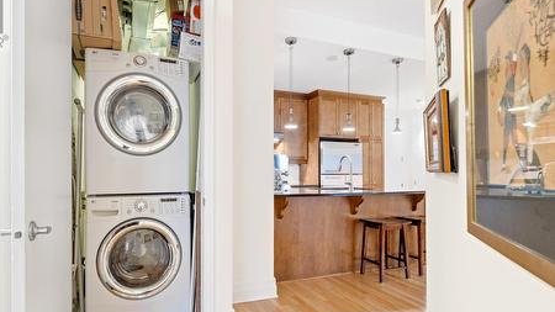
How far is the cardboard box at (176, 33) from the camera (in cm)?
238.7
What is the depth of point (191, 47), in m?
2.219
